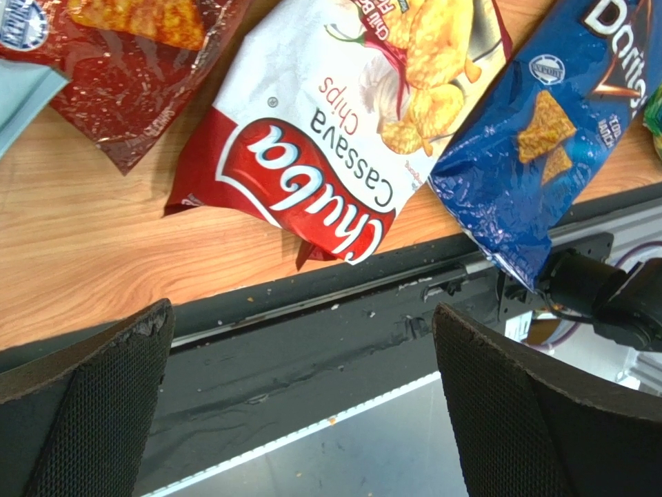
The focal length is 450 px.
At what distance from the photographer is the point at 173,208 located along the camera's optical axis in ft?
0.86

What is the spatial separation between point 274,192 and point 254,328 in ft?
0.46

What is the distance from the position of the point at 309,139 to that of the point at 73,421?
198 millimetres

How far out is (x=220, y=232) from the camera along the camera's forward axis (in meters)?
0.31

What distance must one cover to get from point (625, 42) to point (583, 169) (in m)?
0.11

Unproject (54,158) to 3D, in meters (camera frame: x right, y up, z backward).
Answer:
(-0.155, 0.050, -0.241)

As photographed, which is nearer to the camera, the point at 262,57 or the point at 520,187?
the point at 262,57

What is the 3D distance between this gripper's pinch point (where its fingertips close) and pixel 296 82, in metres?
0.14

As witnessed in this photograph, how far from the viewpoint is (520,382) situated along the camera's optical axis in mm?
90

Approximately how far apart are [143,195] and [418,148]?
191 millimetres

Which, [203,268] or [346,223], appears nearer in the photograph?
[346,223]

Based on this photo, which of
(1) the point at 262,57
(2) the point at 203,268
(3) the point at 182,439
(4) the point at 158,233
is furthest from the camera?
(3) the point at 182,439

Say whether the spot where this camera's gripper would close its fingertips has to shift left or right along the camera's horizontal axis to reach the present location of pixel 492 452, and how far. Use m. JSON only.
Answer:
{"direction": "right", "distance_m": 0.046}

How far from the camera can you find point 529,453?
86 mm

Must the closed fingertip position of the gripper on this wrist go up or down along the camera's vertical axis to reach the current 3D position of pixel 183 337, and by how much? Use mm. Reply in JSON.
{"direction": "down", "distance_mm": 45}

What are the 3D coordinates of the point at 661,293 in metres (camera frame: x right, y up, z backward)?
(0.300, -0.041, -0.422)

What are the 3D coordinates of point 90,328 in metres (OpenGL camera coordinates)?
(-0.157, -0.052, -0.282)

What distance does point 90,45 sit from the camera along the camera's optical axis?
0.20 metres

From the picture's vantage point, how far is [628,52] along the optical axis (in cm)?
39.9

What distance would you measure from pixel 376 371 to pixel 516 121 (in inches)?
10.06

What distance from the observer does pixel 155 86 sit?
21.8 cm

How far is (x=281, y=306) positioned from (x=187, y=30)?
215 millimetres

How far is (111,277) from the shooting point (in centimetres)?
27.9

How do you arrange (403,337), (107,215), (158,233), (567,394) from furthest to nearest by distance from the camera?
(403,337), (158,233), (107,215), (567,394)

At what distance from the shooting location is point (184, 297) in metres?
0.31

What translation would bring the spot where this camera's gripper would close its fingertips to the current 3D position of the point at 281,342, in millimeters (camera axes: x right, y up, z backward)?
(-31, -57, -219)

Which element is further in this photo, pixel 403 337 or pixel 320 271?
pixel 403 337
